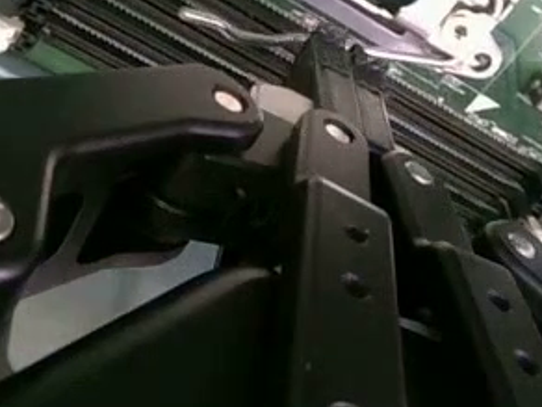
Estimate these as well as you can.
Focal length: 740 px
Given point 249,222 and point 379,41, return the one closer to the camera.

Point 249,222

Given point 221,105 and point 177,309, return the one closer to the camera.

Point 177,309

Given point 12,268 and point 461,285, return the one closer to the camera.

Point 12,268

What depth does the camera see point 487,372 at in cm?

8.2 centimetres

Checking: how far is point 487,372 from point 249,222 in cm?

4.4 centimetres

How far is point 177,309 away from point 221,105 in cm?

4.0 centimetres

